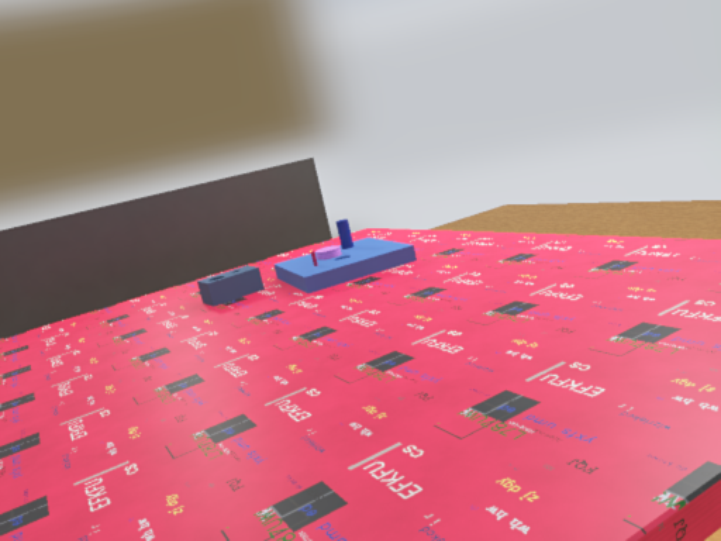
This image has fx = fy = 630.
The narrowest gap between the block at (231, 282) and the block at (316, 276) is 38 mm.
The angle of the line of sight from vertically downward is 78°.
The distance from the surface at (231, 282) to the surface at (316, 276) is 158 mm.
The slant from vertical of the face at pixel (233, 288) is 0°.
